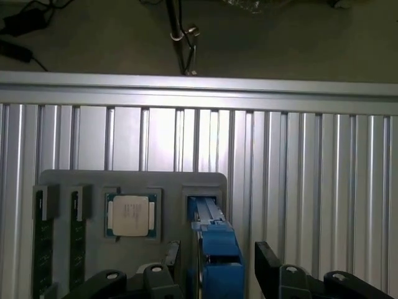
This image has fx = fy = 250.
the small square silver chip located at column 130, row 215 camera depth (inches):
10
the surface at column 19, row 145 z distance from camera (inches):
11
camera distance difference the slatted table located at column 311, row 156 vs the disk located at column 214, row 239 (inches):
6
